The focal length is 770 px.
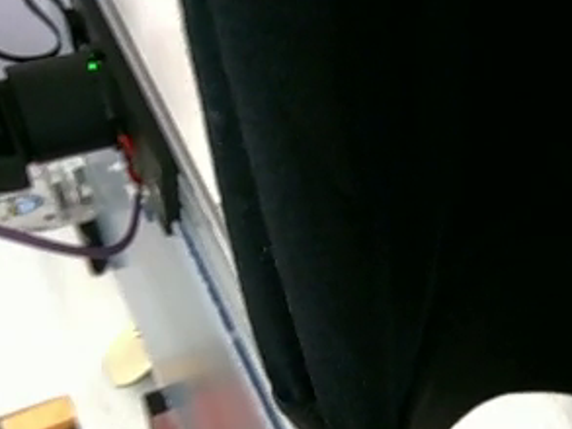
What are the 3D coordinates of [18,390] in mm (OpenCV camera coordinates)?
(-735, 490, 2162)

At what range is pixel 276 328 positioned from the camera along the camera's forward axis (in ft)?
0.373

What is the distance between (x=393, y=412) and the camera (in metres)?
0.107

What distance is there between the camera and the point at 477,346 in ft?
0.408

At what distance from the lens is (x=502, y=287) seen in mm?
121

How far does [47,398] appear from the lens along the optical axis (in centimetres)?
218.1

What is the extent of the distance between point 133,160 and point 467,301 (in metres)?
0.418

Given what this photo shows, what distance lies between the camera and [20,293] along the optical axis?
2.173m

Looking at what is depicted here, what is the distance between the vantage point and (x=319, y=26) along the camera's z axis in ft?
0.283

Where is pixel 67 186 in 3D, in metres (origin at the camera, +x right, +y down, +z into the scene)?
(-0.216, -0.026, 0.805)

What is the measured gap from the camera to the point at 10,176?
0.488 meters

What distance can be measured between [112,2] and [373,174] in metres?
0.460

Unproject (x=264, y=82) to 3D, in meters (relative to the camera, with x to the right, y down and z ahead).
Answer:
(-0.002, -0.014, 0.087)

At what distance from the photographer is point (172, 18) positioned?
0.382 m

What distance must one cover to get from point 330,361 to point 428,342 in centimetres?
2.0
